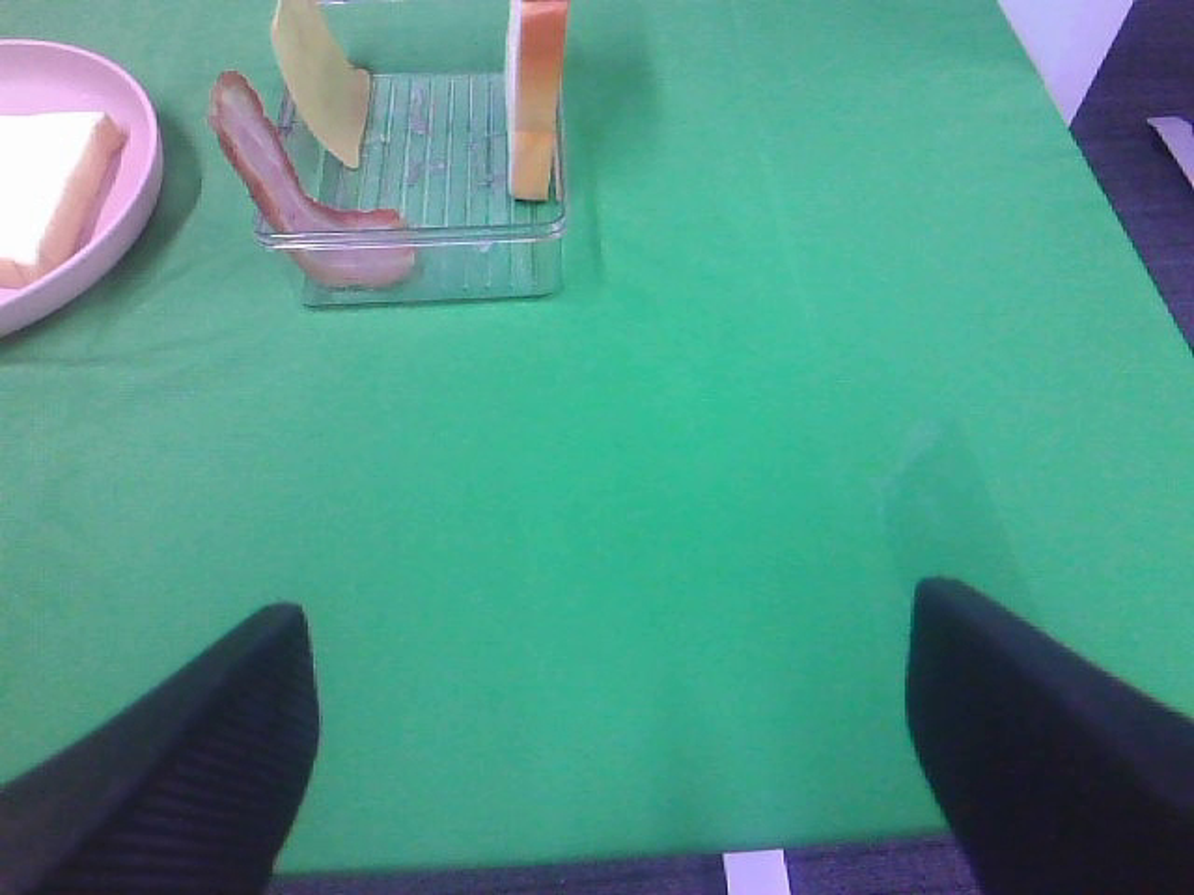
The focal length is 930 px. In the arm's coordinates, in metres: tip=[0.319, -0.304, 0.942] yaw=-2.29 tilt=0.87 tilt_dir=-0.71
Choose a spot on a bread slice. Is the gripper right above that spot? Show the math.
Bread slice: pixel (536, 32)
Where the gripper would land: (587, 823)
Offset right in the picture: about -0.022 m
Offset up in the picture: about 0.296 m
Picture right, in the arm's axes = (cos(yaw), sin(yaw)) = (cos(-2.29), sin(-2.29)) = (-0.659, -0.752)
Picture up, in the arm's axes = (-sin(yaw), cos(yaw)) = (0.752, -0.659)
Move = offset right * picture right + offset up * picture up = -0.022 * (-0.659, -0.752) + 0.296 * (0.752, -0.659) = (0.237, -0.179) m
Target = tip + move = (0.319, -0.304) + (0.237, -0.179) = (0.556, -0.483) m
Distance to move = sqrt(0.237^2 + (-0.179)^2) = 0.297 m
Lined up (within 0.02 m)? 0.297 >= 0.02, so no
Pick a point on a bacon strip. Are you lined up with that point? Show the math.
Bacon strip: pixel (250, 140)
Where the gripper would land: (587, 823)
Offset right in the picture: about -0.141 m
Offset up in the picture: about 0.258 m
Picture right, in the arm's axes = (cos(yaw), sin(yaw)) = (cos(-2.29), sin(-2.29)) = (-0.659, -0.752)
Picture up, in the arm's axes = (-sin(yaw), cos(yaw)) = (0.752, -0.659)
Move = offset right * picture right + offset up * picture up = -0.141 * (-0.659, -0.752) + 0.258 * (0.752, -0.659) = (0.287, -0.064) m
Target = tip + move = (0.319, -0.304) + (0.287, -0.064) = (0.606, -0.368) m
Distance to move = sqrt(0.287^2 + (-0.064)^2) = 0.294 m
Lined up (within 0.02 m)? 0.294 >= 0.02, so no
